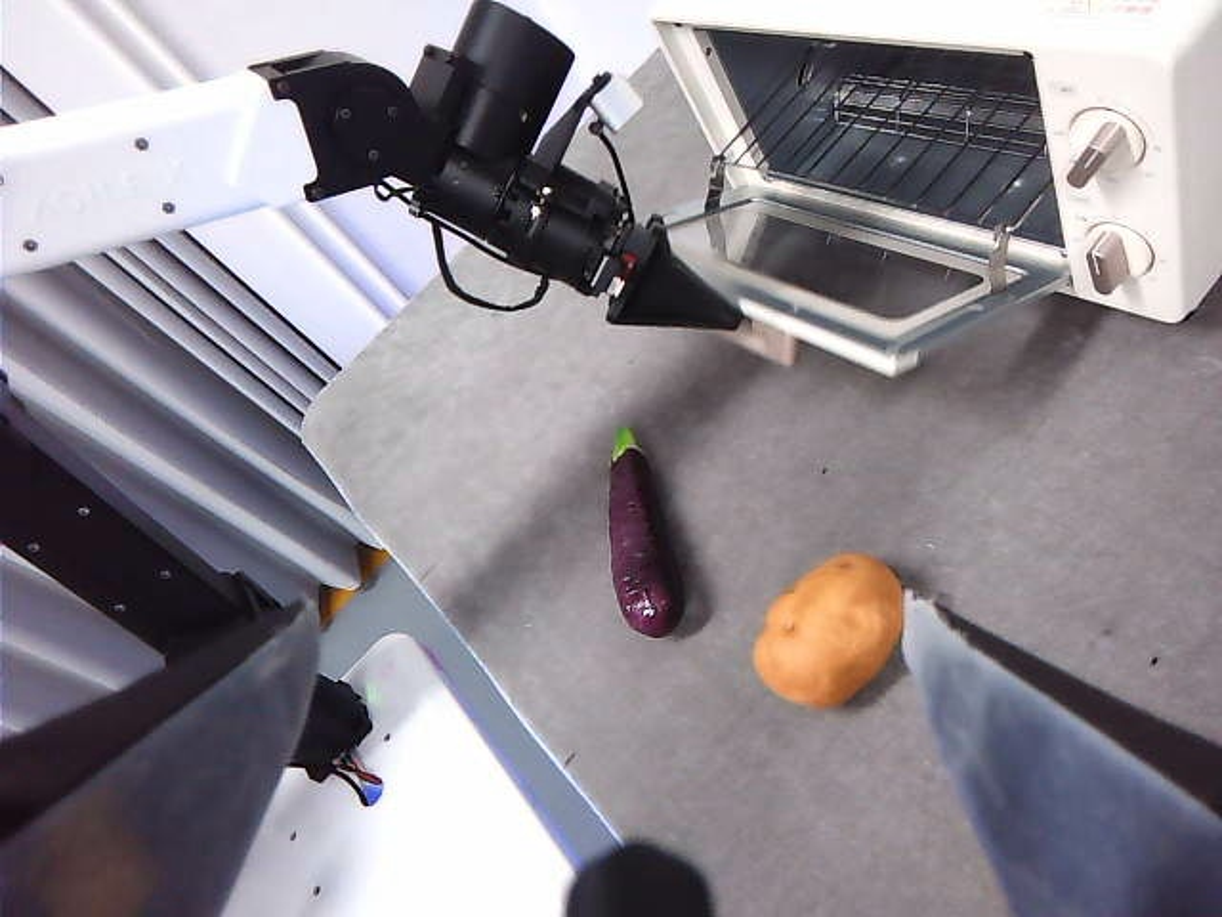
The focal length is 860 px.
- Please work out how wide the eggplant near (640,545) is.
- 40 millimeters
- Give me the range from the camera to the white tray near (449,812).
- 559 millimeters
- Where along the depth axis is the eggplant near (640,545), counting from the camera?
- 564 millimeters
